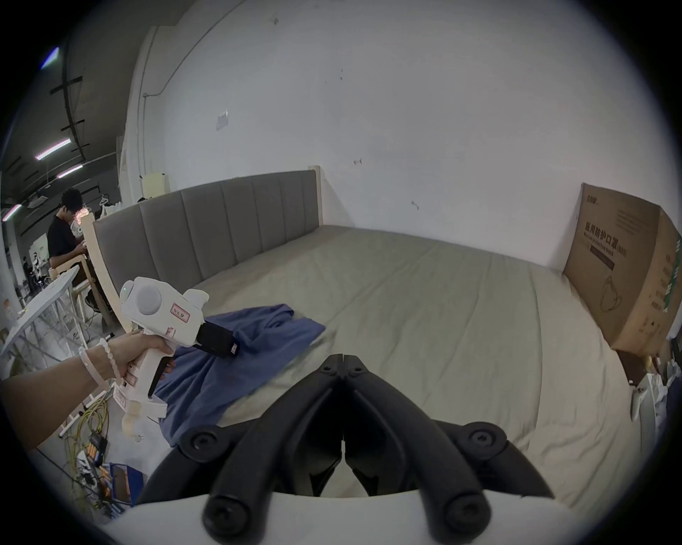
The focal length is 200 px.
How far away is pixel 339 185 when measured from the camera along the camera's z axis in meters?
1.126

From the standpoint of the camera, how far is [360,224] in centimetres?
117.1

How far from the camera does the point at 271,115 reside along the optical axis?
1093 millimetres

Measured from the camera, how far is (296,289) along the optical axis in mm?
588

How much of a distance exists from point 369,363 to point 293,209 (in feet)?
2.866

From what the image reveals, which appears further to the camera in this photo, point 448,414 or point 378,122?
point 378,122

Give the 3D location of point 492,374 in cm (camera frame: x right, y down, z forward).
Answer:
(29.5, 19.8, 28.8)

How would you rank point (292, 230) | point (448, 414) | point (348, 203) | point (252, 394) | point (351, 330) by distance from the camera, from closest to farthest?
point (448, 414), point (252, 394), point (351, 330), point (292, 230), point (348, 203)

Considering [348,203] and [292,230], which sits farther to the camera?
[348,203]

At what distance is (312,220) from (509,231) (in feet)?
3.574

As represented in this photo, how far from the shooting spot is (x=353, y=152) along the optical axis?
992 millimetres

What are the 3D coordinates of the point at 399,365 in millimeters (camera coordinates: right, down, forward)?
(110, 174, 344)

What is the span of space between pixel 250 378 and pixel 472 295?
2.007ft

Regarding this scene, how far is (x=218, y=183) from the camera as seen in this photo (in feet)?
2.045

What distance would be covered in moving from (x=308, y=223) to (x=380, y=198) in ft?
1.429

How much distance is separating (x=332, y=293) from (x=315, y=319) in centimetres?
11.7

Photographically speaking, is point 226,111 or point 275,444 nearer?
point 275,444

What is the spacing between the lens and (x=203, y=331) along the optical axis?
0.899ft

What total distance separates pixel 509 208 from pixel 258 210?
118.0 cm

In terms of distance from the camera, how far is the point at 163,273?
1.667 ft

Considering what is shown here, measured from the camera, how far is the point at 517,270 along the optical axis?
64.9 cm

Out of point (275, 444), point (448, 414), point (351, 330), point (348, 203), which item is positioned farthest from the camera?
point (348, 203)

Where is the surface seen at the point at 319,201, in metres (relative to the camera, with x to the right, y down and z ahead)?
(-0.133, -0.450, 1.205)
